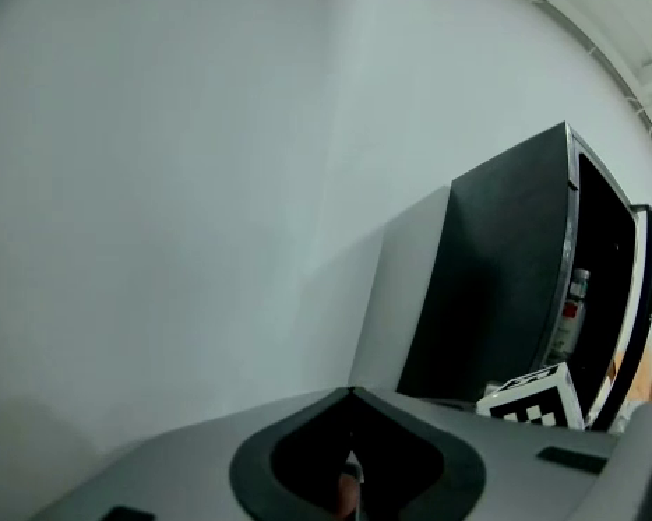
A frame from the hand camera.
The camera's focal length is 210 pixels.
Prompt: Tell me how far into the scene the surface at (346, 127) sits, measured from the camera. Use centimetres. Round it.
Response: 45 centimetres from the camera.

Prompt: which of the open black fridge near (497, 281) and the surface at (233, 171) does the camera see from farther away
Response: The surface at (233, 171) is deeper.

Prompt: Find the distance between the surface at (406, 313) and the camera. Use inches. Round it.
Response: I'd say 21 inches.

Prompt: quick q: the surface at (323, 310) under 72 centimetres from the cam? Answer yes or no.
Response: Yes

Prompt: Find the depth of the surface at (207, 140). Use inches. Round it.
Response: I'd say 16 inches.

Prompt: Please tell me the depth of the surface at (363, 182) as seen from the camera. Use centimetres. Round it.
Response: About 46 centimetres from the camera.

